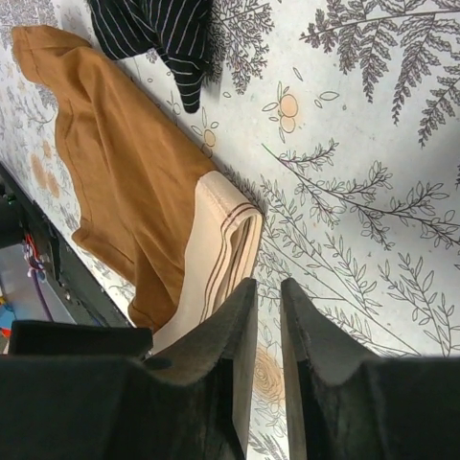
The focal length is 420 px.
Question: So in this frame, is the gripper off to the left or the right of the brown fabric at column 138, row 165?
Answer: right

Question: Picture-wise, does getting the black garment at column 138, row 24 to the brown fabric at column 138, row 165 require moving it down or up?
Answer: down

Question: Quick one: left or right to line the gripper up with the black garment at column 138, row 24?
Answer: left

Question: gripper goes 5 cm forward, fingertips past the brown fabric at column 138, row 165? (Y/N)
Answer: N

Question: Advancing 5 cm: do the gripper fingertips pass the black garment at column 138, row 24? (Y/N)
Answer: N

